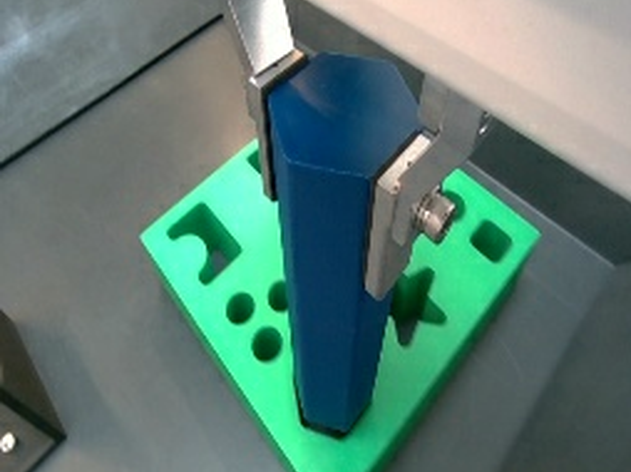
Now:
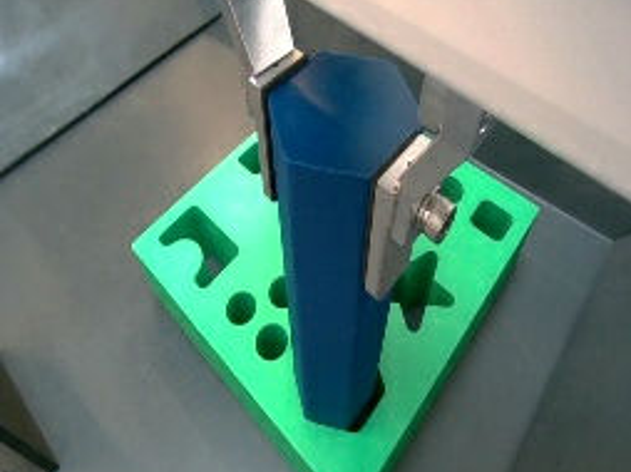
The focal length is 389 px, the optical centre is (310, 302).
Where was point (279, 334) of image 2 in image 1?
[274, 337]
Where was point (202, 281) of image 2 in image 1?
[205, 278]
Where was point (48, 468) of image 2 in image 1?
[56, 437]
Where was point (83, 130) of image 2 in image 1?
[102, 112]
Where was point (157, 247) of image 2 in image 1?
[165, 240]
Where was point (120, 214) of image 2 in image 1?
[133, 200]
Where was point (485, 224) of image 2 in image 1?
[484, 245]
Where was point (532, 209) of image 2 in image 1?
[533, 233]
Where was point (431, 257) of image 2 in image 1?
[427, 274]
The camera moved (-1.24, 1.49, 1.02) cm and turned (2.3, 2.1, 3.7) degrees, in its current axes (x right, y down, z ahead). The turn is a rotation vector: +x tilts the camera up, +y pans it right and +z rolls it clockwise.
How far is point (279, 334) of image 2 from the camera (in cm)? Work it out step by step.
In image 1: (274, 337)
Lens distortion: small, but non-square pixels can throw off triangulation
Depth by eye ≈ 27.0 cm
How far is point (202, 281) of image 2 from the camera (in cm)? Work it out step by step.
In image 1: (205, 278)
Lens distortion: small
Corrected for the turn = (205, 278) rotated by (-2.3, -2.1, -3.7) degrees = (189, 301)
Disparity in y = 301 - 281 = 20 px
Pixels from centre = 301 - 302 = -1 px
Depth = (focal length × move down - pixels from centre × move ahead) / disparity = (389 × 1.49 - (-1) × 1.02) / 20 = (579.61 - (-1.02)) / 20 = 580.63 / 20 = 29.0 cm
